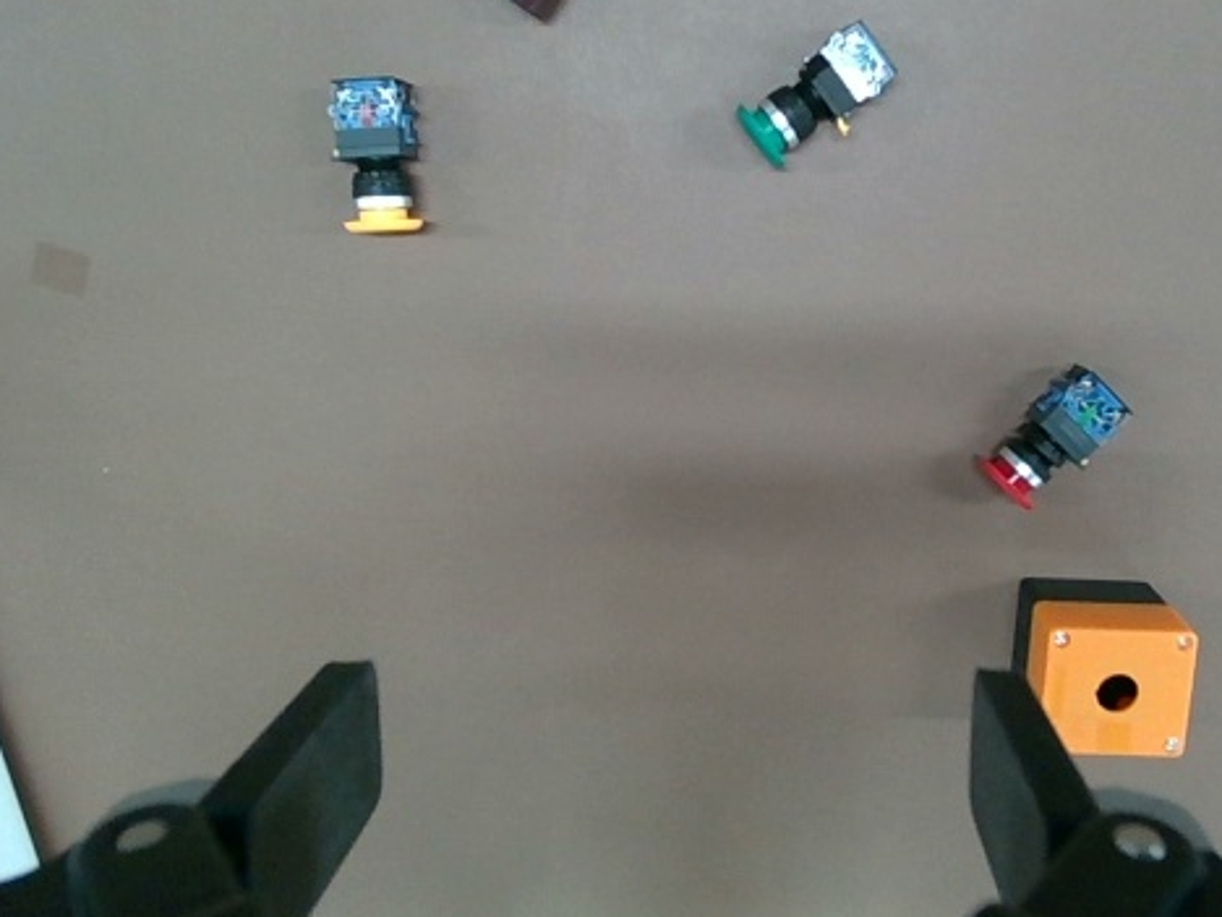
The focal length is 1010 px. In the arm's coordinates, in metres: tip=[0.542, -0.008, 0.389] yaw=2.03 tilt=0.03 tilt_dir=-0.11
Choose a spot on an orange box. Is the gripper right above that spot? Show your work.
Orange box: pixel (1105, 657)
Where the gripper would land: (736, 329)
Error right in the image ≈ 0.191 m
Error up in the image ≈ -0.167 m
Image right, in the arm's axes = (cos(yaw), sin(yaw)) = (cos(2.03), sin(2.03)) = (-0.443, 0.896)
Image up, in the arm's axes = (-sin(yaw), cos(yaw)) = (-0.896, -0.443)
Move = error right × image right + error up × image up = 0.191 × (-0.443, 0.896) + (-0.167) × (-0.896, -0.443) = (0.065, 0.245) m
New position = tip + move = (0.542, -0.008) + (0.065, 0.245) = (0.607, 0.237) m
Distance to move = √(0.065² + 0.245²) = 0.253 m
Lined up (within 0.02 m)? 0.253 ≥ 0.02, so no
